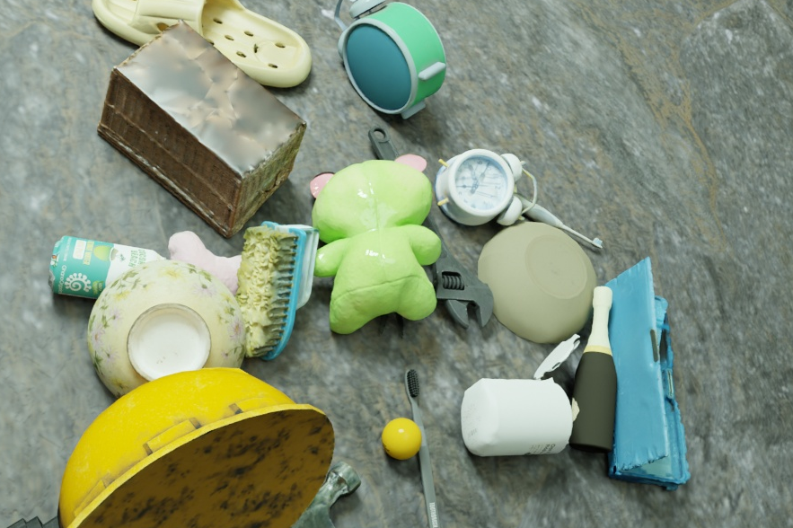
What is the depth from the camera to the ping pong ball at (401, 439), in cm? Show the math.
Edges: (401, 417), (401, 460)
Physical size across the line of sight ≈ 4.3 cm
Size in the image = 460 - 417 = 43 px
Focal length ≈ 820 px
Distance from the camera = focal length * physical size / size in the image = 820 * 4.3 / 43 = 82.0 cm
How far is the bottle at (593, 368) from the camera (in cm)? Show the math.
Edges: (600, 286), (591, 451)
Physical size across the line of sight ≈ 18.4 cm
Size in the image = sqrt((600 - 591)^2 + (451 - 286)^2) = 165 px
Distance from the camera = focal length * physical size / size in the image = 820 * 18.4 / 165 = 91.4 cm
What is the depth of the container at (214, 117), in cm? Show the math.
Edges: (122, 61), (277, 189)
Physical size across the line of sight ≈ 21.0 cm
Size in the image = sqrt((277 - 122)^2 + (189 - 61)^2) = 201 px
Distance from the camera = focal length * physical size / size in the image = 820 * 21.0 / 201 = 85.7 cm
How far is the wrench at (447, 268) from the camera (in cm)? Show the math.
Edges: (368, 133), (489, 320)
Physical size across the line of sight ≈ 25.6 cm
Size in the image = sqrt((489 - 368)^2 + (320 - 133)^2) = 223 px
Distance from the camera = focal length * physical size / size in the image = 820 * 25.6 / 223 = 94.1 cm
